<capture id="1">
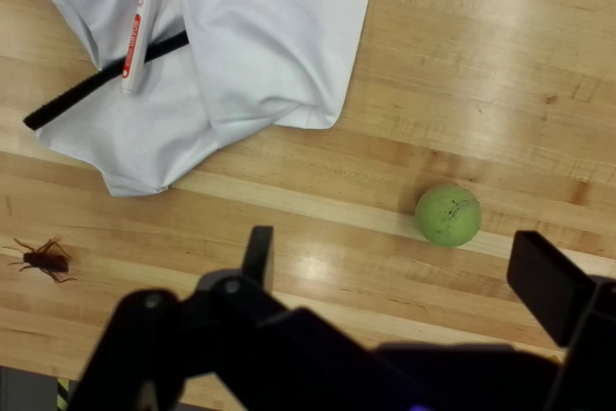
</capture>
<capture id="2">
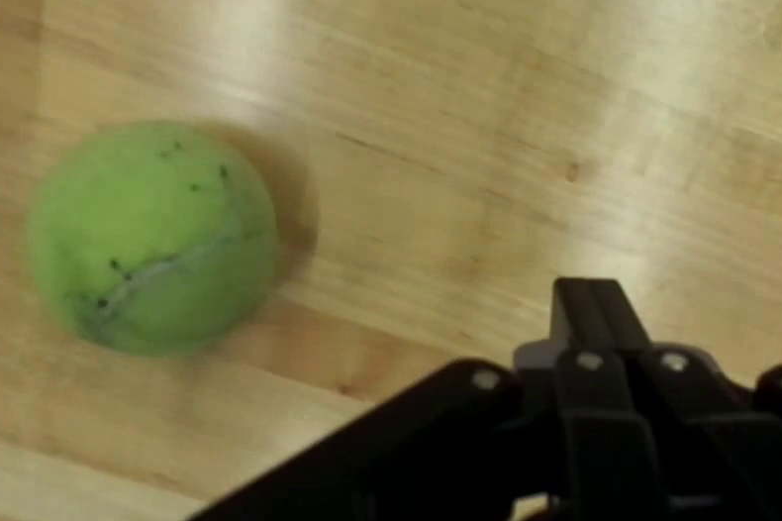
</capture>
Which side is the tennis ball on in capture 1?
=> right
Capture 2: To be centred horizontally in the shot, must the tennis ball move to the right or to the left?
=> right
